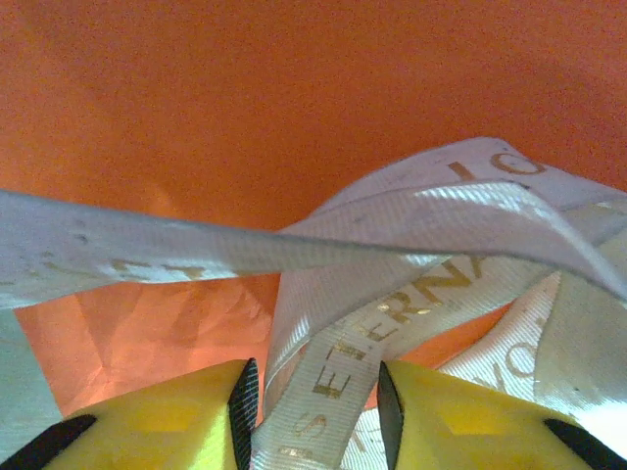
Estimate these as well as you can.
Input: What's the distance from my viewpoint to point (364, 434)?
Output: 0.119m
Input: Tell me how far into the scene point (204, 178) sits, measured from the camera.
Output: 0.093m
Input: Any idea how far point (176, 385) is from point (364, 434)?
Output: 0.069m
